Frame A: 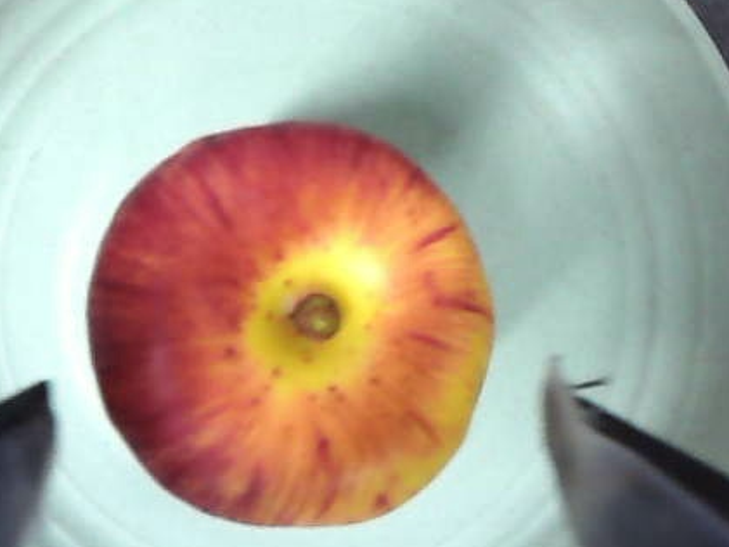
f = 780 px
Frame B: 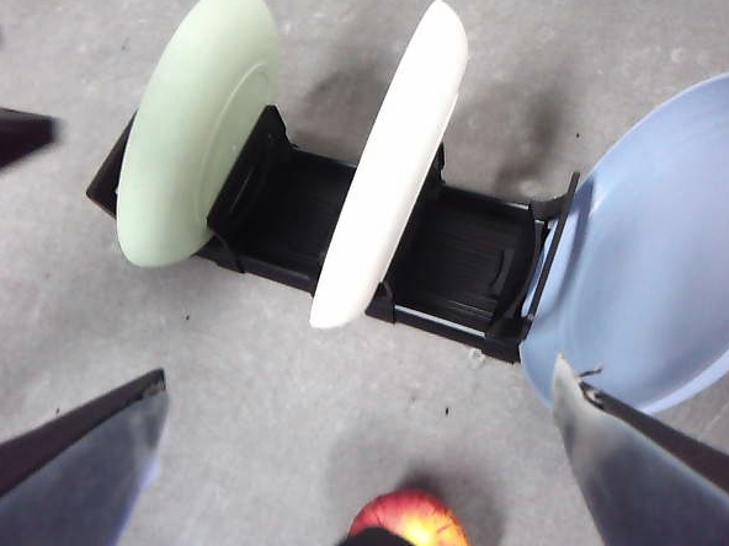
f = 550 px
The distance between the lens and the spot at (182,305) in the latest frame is 44.8 centimeters.
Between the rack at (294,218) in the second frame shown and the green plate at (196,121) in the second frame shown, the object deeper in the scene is the rack.
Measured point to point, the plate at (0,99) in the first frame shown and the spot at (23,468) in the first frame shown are 8.4 centimeters apart.
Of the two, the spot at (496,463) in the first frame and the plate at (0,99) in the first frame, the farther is the spot at (496,463) in the first frame.
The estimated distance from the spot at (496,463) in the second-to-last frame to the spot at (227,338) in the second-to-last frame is 9.6 centimeters.
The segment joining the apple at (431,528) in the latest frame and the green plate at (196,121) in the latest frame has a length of 25.6 centimeters.
